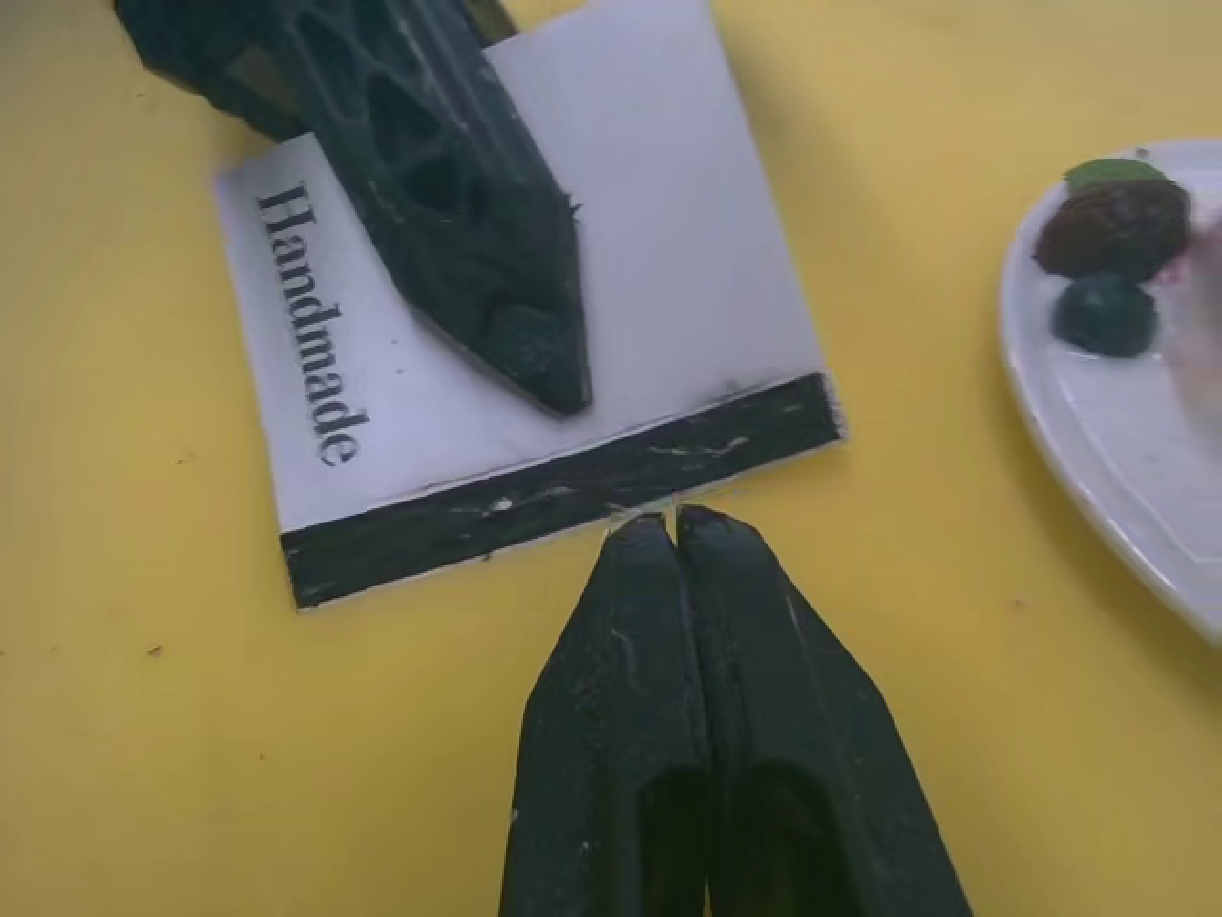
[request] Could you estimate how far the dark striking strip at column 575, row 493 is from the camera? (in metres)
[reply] 0.108 m
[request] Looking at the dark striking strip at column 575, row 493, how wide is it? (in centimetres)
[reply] 1.0 cm
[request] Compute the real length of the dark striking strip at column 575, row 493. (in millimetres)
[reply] 82 mm
